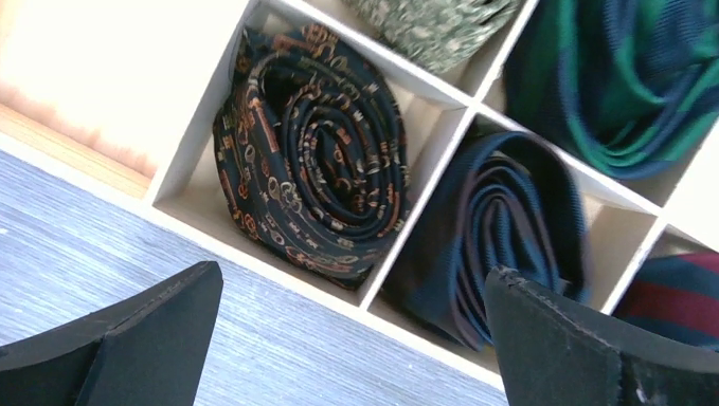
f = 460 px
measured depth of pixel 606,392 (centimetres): 7.6
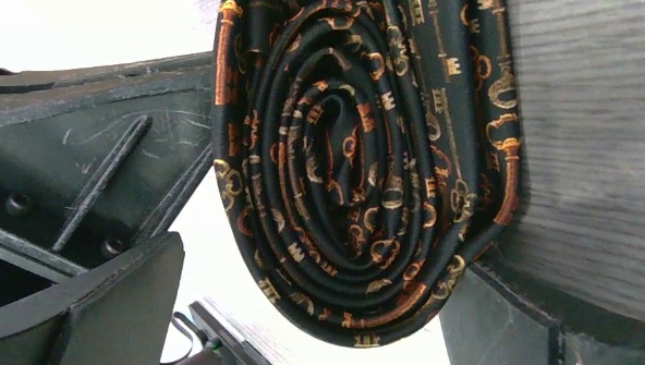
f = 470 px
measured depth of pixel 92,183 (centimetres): 13.9
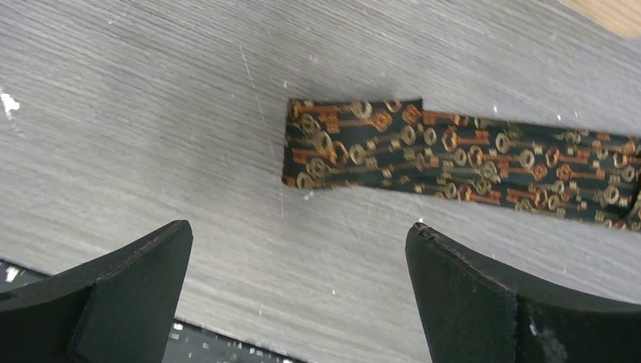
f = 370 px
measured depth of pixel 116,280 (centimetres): 8.9
